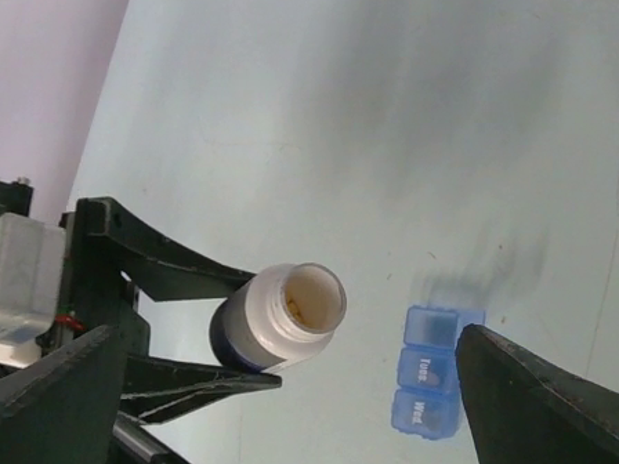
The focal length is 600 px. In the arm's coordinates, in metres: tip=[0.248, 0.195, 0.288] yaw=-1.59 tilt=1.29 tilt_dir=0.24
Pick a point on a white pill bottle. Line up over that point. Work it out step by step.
White pill bottle: at (277, 321)
Spot straight below the gripper: (594, 405)
Offset right in the picture: about -0.088 m
Offset up in the picture: about 0.033 m
Picture right, in the arm's axes = (cos(yaw), sin(yaw)) = (cos(-1.59), sin(-1.59)) = (-0.019, -1.000)
Picture up, in the arm's axes = (-sin(yaw), cos(yaw)) = (1.000, -0.019)
Move = offset right * picture right + offset up * picture up = -0.088 * (-0.019, -1.000) + 0.033 * (1.000, -0.019) = (0.035, 0.087) m
New position = tip + move = (0.248, 0.195) + (0.035, 0.087) = (0.283, 0.282) m
Distance to move = sqrt(0.035^2 + 0.087^2) = 0.094 m
Already lined up (within 0.02 m)? 0.094 >= 0.02, so no
